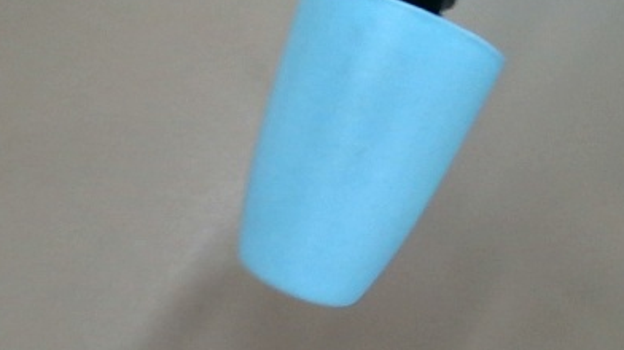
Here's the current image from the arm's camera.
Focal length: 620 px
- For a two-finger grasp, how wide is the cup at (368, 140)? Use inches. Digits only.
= 3.6
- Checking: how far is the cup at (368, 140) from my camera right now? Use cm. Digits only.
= 28.0
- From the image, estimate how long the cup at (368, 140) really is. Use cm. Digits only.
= 14.6
